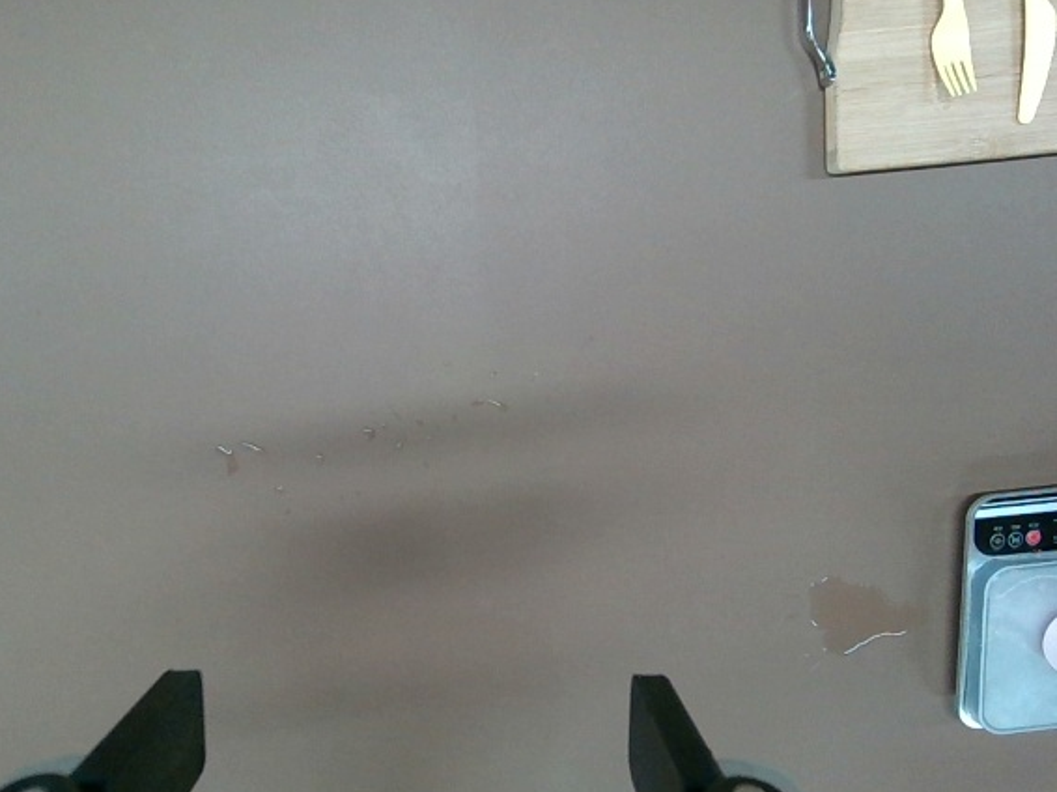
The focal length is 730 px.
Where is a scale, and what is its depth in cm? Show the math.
Location: (1009, 609)
Edge pixels: (1006, 492), (1006, 733)
Apparent size = 733 - 492 = 241 px
Actual size: about 19.9 cm
Distance = focal length * actual size / apparent size = 730 * 19.9 / 241 = 60.3 cm
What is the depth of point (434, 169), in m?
0.51
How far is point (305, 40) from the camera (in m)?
0.49
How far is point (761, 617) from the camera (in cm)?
58.9
